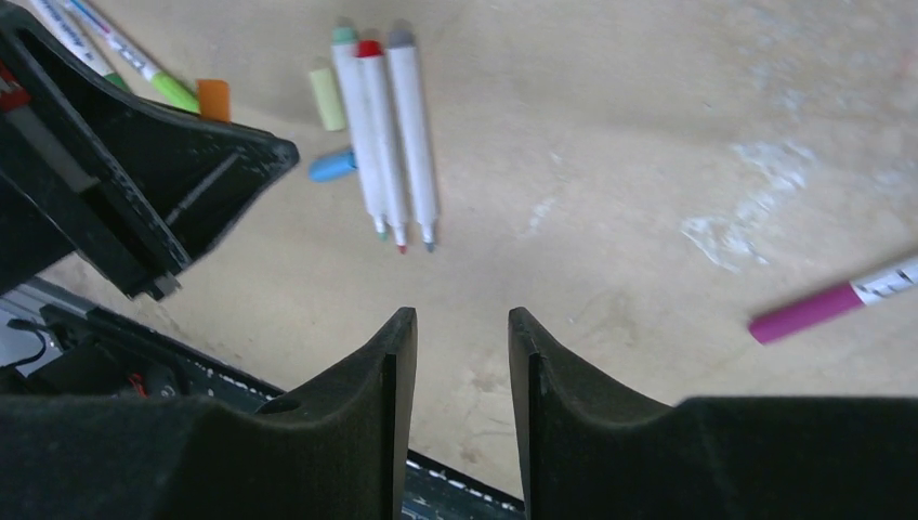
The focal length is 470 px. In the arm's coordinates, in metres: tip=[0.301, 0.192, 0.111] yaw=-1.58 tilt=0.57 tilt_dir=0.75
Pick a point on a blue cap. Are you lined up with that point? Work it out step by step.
Blue cap: at (329, 167)
Spot straight below the gripper: (545, 210)
Error right in the image ~ -0.120 m
Error up in the image ~ 0.011 m
Image right, in the arm's axes = (cos(yaw), sin(yaw)) = (cos(-1.58), sin(-1.58)) = (-0.009, -1.000)
Image up, in the arm's axes = (-sin(yaw), cos(yaw)) = (1.000, -0.009)
Move = error right * image right + error up * image up = -0.120 * (-0.009, -1.000) + 0.011 * (1.000, -0.009) = (0.012, 0.120) m
Target = tip + move = (0.301, 0.192) + (0.012, 0.120) = (0.313, 0.312) m
Distance to move = sqrt(0.012**2 + 0.120**2) = 0.121 m
Lined up (within 0.02 m)? 0.121 >= 0.02, so no
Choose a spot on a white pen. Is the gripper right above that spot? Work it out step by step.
White pen: at (403, 51)
Spot straight below the gripper: (545, 210)
Error right in the image ~ -0.068 m
Error up in the image ~ 0.071 m
Image right, in the arm's axes = (cos(yaw), sin(yaw)) = (cos(-1.58), sin(-1.58)) = (-0.009, -1.000)
Image up, in the arm's axes = (-sin(yaw), cos(yaw)) = (1.000, -0.009)
Move = error right * image right + error up * image up = -0.068 * (-0.009, -1.000) + 0.071 * (1.000, -0.009) = (0.072, 0.067) m
Target = tip + move = (0.301, 0.192) + (0.072, 0.067) = (0.373, 0.259) m
Distance to move = sqrt(0.072**2 + 0.067**2) = 0.098 m
Lined up (within 0.02 m)? 0.098 >= 0.02, so no
